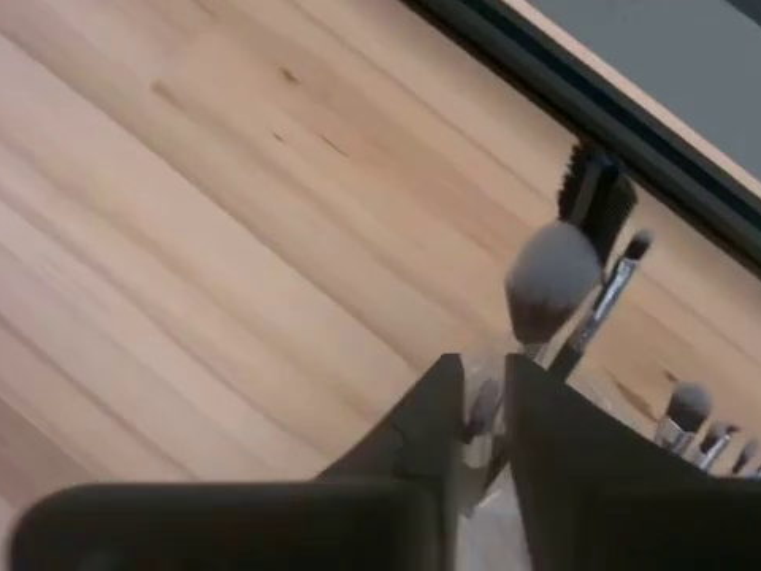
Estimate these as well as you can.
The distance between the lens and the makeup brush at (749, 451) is 0.23 metres.
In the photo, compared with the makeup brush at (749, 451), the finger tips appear higher.
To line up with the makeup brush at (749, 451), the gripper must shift right.
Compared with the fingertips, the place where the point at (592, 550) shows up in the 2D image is lower.
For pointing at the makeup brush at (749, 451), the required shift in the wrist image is down.
